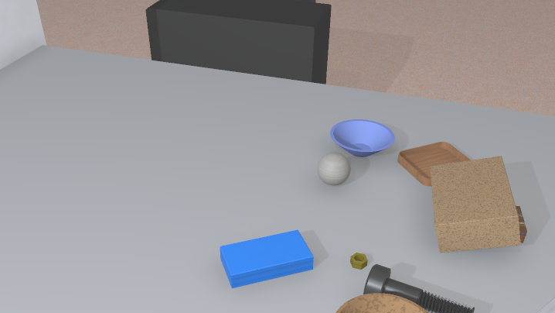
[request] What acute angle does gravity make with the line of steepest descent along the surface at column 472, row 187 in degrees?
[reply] About 73°
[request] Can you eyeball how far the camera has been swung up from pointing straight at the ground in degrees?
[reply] About 58°
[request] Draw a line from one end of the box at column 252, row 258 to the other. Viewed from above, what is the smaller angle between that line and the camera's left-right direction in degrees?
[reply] About 19°
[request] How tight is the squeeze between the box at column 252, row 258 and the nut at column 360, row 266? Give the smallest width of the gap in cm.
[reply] About 4 cm
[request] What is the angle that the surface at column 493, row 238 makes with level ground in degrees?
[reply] About 90°
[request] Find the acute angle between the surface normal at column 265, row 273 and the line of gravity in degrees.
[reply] About 90°
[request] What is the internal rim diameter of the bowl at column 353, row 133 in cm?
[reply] About 8 cm
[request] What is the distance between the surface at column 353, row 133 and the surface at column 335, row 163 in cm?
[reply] About 13 cm
